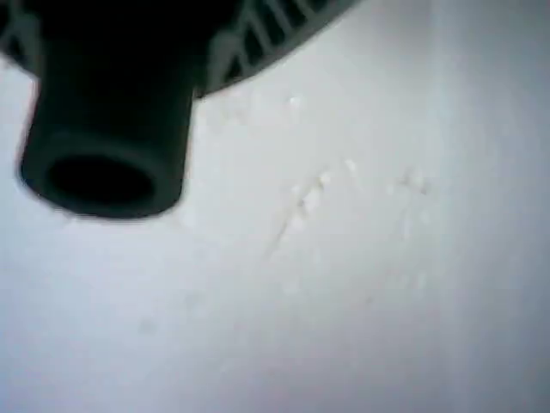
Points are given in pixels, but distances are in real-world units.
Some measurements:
[request] Estimate the distance that separates pixel (325,227) and pixel (491,160).
[reply] around 11.3 cm
[request] How far does the camera sit from pixel (90,317)?
[reply] around 23.9 cm
[request] Give the 3D distance separating pixel (228,155) and pixel (90,317).
[reply] around 13.0 cm
[request] From the viewpoint of this shot, is pixel (433,54) under 50 cm away?
[reply] yes
[request] Depth estimate for pixel (231,343), please.
[reply] around 25.0 cm
[request] Does the gap between the lens and pixel (325,227) exceed 19 cm?
[reply] yes
[request] Could you work out the distance between pixel (433,54) and pixel (231,343)?
[reply] around 21.6 cm
[request] Give the depth of pixel (228,155) relative to the camera.
[reply] around 23.1 cm
